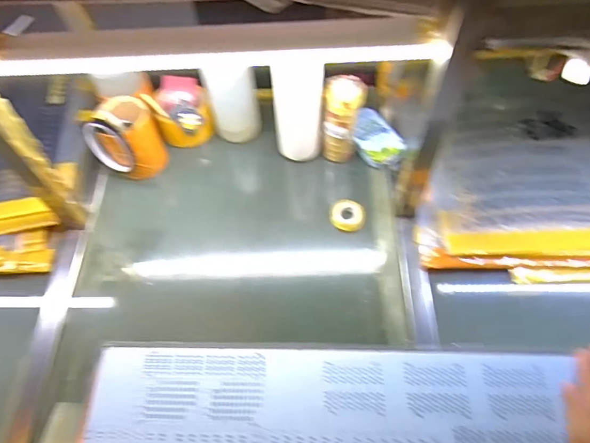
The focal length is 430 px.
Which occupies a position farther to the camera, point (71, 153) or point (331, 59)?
point (71, 153)

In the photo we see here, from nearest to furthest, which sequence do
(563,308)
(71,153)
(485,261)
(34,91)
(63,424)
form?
(63,424)
(485,261)
(563,308)
(71,153)
(34,91)

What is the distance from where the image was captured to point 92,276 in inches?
24.43

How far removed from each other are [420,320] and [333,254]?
15.4 cm

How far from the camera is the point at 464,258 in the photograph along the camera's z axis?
0.606 metres

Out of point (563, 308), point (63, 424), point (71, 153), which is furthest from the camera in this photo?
point (71, 153)

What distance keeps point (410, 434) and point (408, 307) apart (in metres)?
0.161

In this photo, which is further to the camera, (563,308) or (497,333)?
(497,333)

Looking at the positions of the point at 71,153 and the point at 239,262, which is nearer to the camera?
the point at 239,262

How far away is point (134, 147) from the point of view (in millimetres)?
642

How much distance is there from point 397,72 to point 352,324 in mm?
438

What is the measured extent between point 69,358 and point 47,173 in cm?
24.5

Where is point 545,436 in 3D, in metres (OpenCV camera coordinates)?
(0.291, 0.251, 0.487)

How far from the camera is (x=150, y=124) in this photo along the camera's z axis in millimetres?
664

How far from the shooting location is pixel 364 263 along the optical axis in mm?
616

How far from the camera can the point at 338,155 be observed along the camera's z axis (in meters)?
0.699

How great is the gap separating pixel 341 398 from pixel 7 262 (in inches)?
20.20

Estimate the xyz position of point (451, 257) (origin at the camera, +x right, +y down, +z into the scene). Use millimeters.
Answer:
(223, 52, 607)

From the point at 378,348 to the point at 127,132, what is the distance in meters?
0.465

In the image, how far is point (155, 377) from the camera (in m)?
0.534

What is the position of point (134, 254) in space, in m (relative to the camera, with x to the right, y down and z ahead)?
(-0.246, 0.051, 0.647)

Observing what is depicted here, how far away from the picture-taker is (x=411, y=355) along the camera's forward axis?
54.3 centimetres

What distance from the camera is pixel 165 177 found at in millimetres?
746
